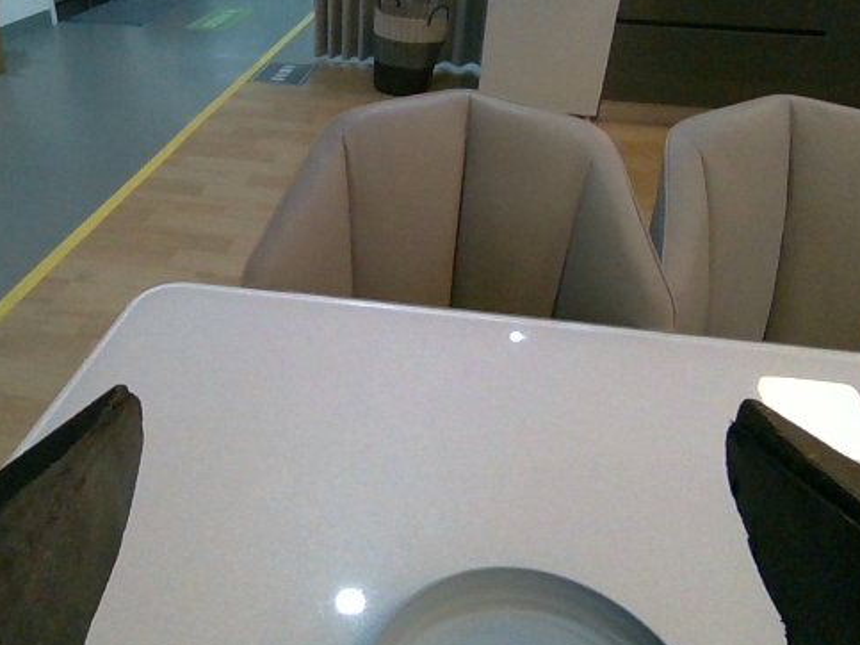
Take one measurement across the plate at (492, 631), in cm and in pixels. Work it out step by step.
Real size ≈ 16.0 cm
Edges: (381, 626), (645, 626)
Size in the image = 645 − 381 = 264 px
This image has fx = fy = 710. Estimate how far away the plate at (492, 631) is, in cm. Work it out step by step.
Distance from the camera = focal length × real size ÷ size in the image = 710 × 16.0 ÷ 264 = 43.0 cm
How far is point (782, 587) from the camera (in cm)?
8.9
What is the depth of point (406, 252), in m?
0.837
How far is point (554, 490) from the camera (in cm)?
55.7
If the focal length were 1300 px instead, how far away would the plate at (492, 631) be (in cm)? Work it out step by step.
Distance from the camera = focal length × real size ÷ size in the image = 1300 × 16.0 ÷ 264 = 78.8 cm
